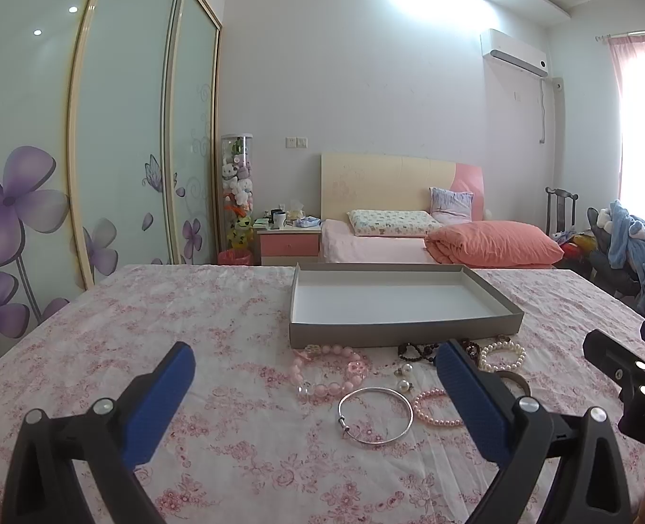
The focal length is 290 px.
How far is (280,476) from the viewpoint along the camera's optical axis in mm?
171

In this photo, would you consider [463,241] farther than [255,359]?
Yes

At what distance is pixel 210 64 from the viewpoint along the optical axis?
1817 mm

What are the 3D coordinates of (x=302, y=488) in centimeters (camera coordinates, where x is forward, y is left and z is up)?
(16.3, 1.4, -16.3)

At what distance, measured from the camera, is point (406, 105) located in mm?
2169

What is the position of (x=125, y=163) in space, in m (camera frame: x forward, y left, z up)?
(1.030, 0.875, 0.440)

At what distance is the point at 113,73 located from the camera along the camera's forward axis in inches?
30.67

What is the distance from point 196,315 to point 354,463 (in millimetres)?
306

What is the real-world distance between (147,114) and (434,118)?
2206 mm

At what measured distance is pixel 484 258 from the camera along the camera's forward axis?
1.231m

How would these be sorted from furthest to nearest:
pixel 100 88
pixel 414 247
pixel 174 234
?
1. pixel 414 247
2. pixel 174 234
3. pixel 100 88

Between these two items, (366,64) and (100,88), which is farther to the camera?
(366,64)

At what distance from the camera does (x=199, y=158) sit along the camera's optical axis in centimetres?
189.9

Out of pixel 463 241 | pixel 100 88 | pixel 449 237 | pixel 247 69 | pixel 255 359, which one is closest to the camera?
pixel 255 359

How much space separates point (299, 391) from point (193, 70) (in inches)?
83.39

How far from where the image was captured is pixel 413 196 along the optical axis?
2.334 meters

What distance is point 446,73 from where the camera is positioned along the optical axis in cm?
206.8

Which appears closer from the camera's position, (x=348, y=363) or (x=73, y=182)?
(x=348, y=363)

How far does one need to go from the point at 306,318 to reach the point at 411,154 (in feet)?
7.526

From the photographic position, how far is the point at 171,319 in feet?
1.228

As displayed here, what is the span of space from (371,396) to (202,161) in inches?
84.02

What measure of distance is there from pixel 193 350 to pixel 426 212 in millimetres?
2290

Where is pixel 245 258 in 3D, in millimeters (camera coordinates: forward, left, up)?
(2106, 571, 23)
